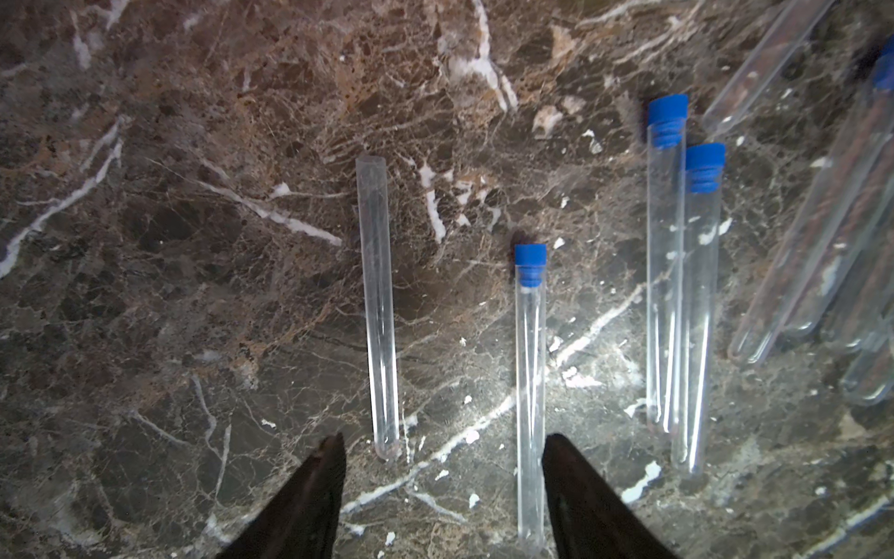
**Question:** How far in front of the tool tip does the bare test tube at pixel (380, 310) sit along the gripper's pointing direction, ignoring sideways offset?
A: 17.8 centimeters
B: 38.2 centimeters
C: 8.3 centimeters
D: 81.9 centimeters
**Answer:** C

**Question:** Is the bare test tube at pixel (380, 310) to the gripper's left or to its right?
A: right
B: left
**Answer:** B

**Question:** How far does the blue stopper at pixel (531, 263) sit from the gripper fingertips?
A: 38.8 centimeters
B: 14.9 centimeters
C: 24.0 centimeters
D: 9.2 centimeters
**Answer:** D

